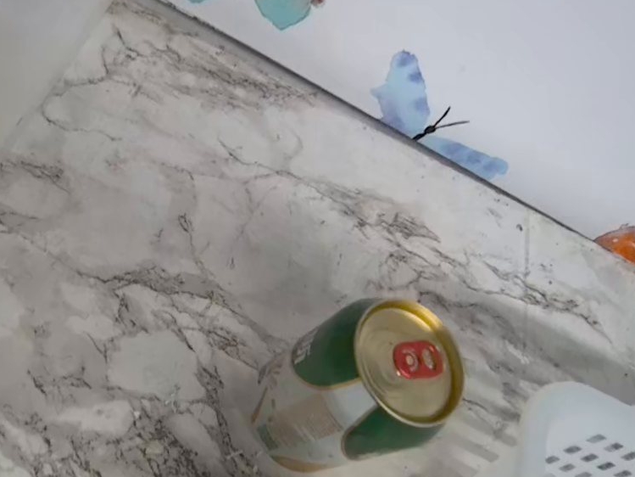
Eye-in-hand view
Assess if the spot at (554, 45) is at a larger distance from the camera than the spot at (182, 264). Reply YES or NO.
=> YES.
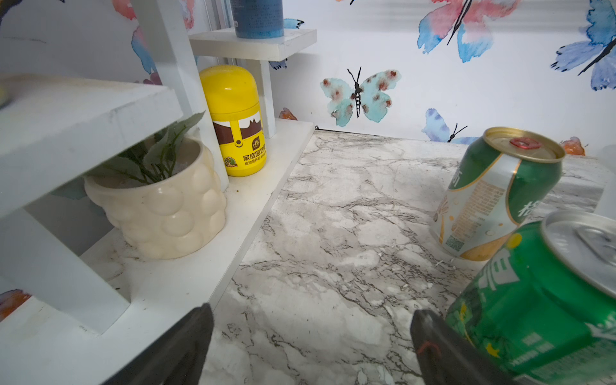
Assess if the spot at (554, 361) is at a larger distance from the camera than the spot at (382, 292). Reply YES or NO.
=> NO.
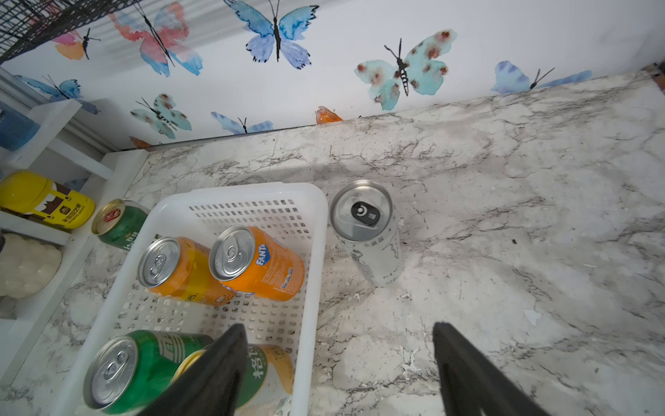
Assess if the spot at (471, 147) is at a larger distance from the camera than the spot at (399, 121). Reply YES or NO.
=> NO.
